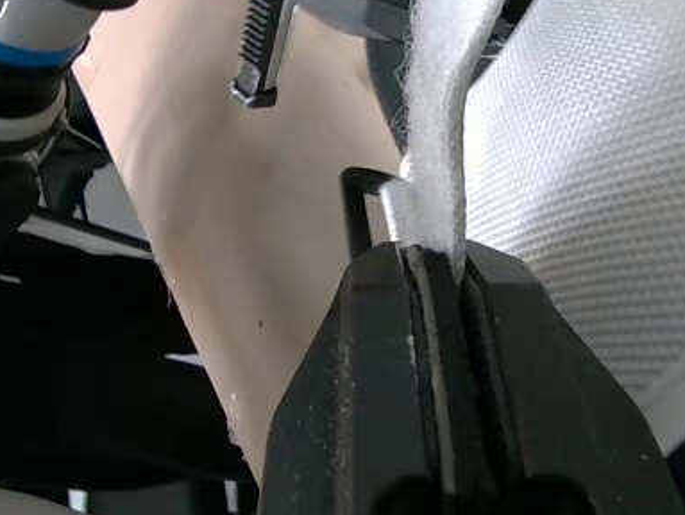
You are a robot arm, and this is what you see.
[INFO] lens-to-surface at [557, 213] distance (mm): 112
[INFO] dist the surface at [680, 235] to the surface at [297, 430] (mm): 61
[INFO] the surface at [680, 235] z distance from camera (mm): 94
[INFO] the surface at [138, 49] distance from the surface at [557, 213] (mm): 362
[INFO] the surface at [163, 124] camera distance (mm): 379
